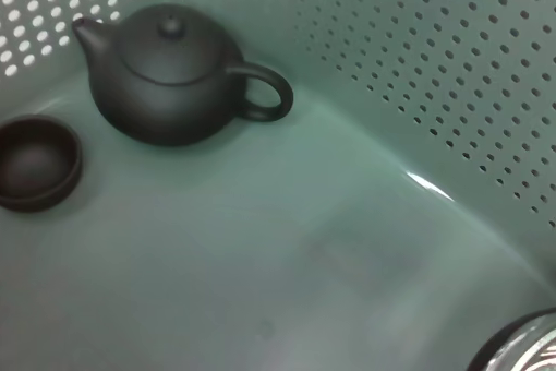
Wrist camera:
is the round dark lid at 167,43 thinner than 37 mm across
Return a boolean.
False
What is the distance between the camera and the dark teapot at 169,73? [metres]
About 0.325 m from the camera.
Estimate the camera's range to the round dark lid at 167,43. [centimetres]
That's 33.0 cm.
